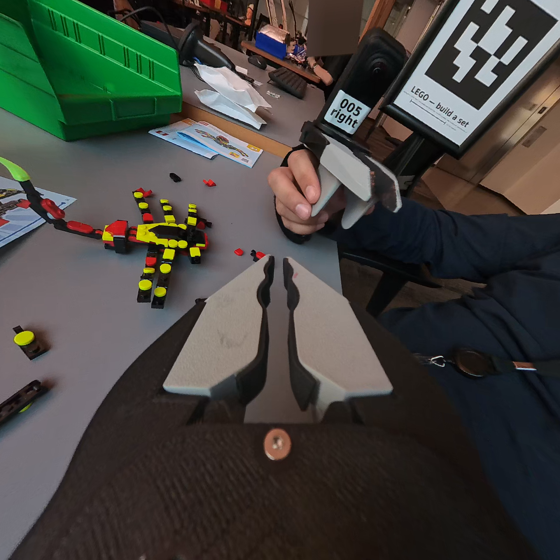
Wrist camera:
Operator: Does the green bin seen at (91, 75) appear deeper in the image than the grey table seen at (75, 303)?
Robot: Yes
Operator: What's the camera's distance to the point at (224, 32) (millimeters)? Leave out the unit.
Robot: 4556
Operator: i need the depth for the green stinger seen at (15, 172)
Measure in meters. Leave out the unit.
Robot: 0.148
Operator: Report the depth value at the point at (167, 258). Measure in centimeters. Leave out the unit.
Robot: 19.8
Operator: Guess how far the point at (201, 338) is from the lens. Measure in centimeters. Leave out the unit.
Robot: 7.9
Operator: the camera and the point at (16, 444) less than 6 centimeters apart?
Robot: No
